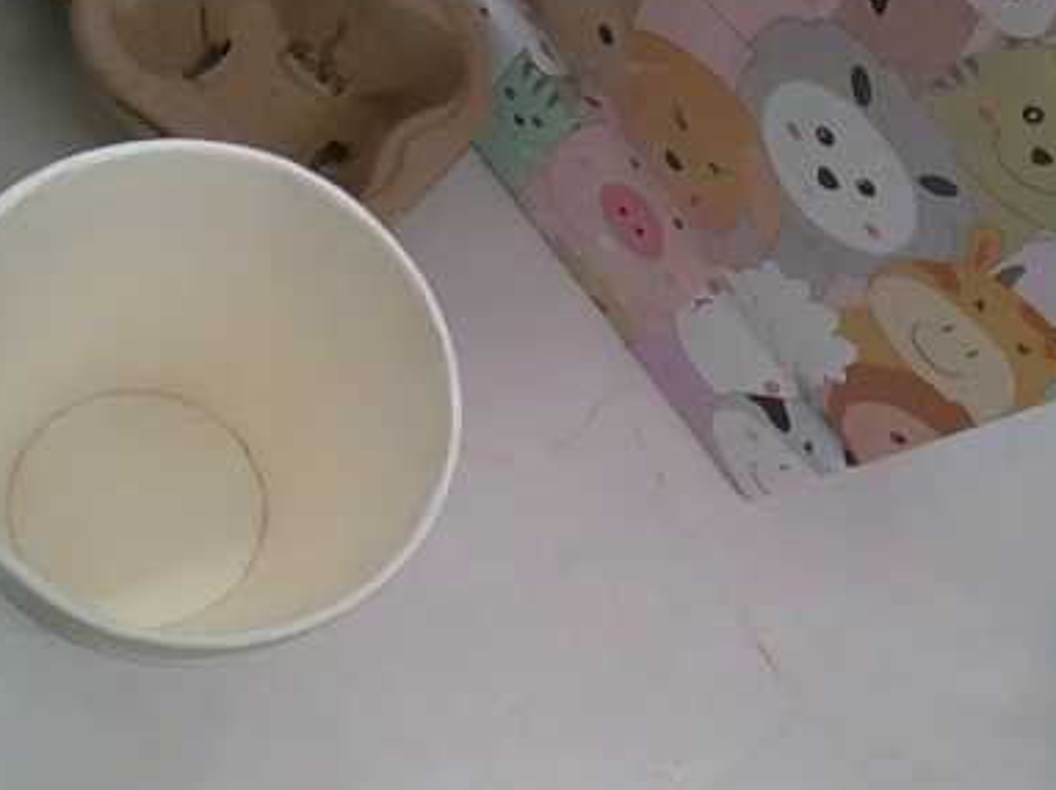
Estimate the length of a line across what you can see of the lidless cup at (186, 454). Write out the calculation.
Real size ≈ 8.8 cm
Edge pixels: (186, 142), (186, 653)
Size in pixels = 653 - 142 = 511 px
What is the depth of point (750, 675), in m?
0.391
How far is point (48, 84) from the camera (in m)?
0.322
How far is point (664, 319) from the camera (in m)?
0.367
